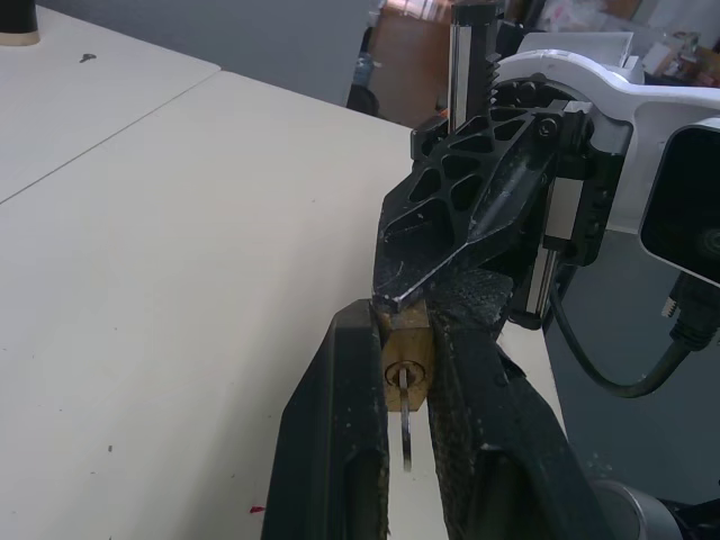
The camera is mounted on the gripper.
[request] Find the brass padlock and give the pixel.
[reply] (407, 352)
